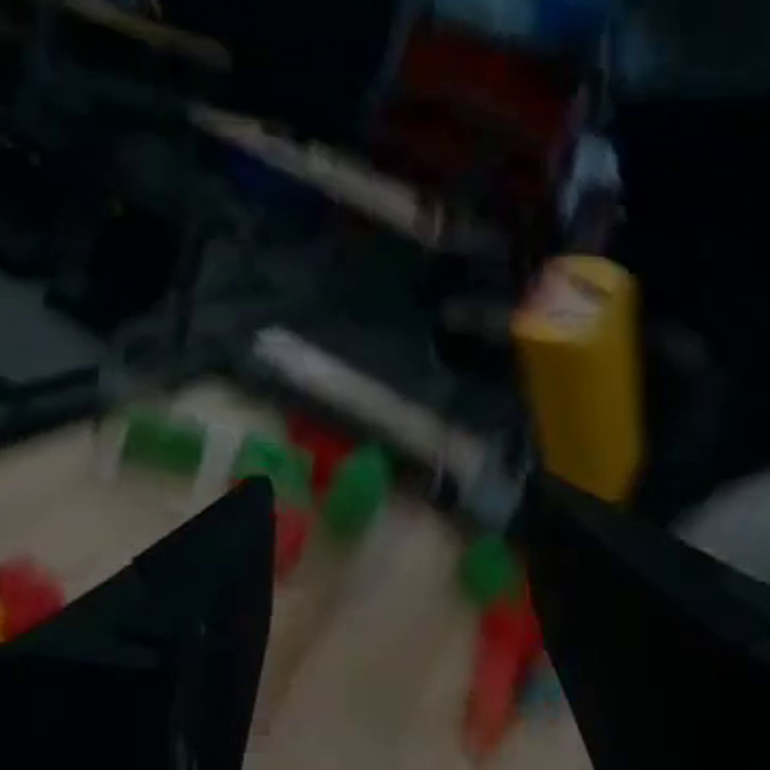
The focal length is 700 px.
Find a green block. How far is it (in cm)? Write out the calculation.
Position in the image: (360, 484)
Opposite edges: (342, 538), (373, 447)
Span in pixels = √((373 - 342)² + (538 - 447)²) = 96 px
Actual span ≈ 7.9 cm
Depth = focal length · actual span / span in pixels = 700 · 7.9 / 96 = 57.6 cm
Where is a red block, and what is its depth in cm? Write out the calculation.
Position in the image: (22, 584)
Opposite edges: (0, 604), (51, 578)
Span in pixels = √((51 - 0)² + (604 - 578)²) = 57 px
Actual span ≈ 2.9 cm
Depth = focal length · actual span / span in pixels = 700 · 2.9 / 57 = 35.6 cm
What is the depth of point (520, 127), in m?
3.73
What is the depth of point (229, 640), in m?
0.08
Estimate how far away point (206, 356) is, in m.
0.73
